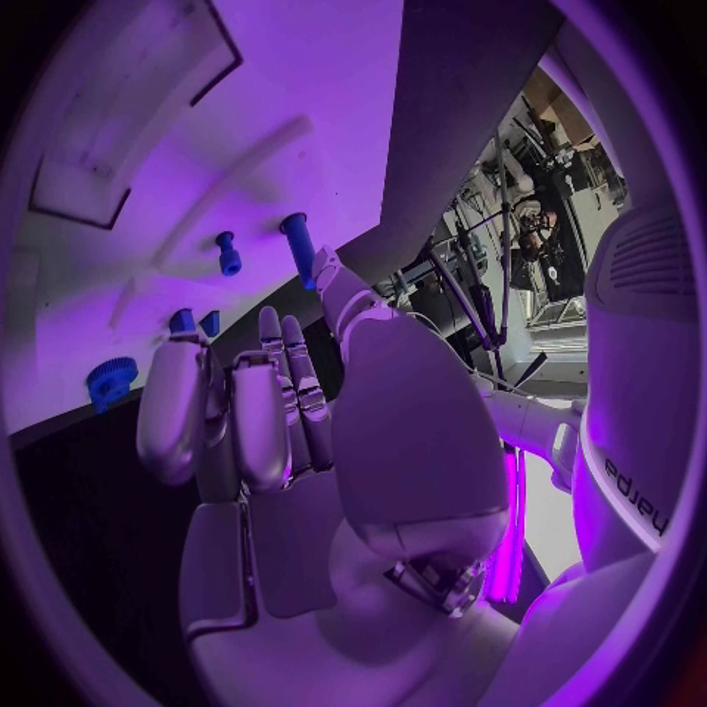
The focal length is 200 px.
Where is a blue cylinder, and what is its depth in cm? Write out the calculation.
Position in the image: (293, 227)
Opposite edges: (291, 216), (309, 288)
Apparent size = sqrt((309 - 291)^2 + (288 - 216)^2) = 74 px
Actual size ≈ 4.7 cm
Distance = focal length * actual size / apparent size = 200 * 4.7 / 74 = 12.7 cm
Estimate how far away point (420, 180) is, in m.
0.178
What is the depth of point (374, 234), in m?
0.261
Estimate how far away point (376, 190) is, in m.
0.161
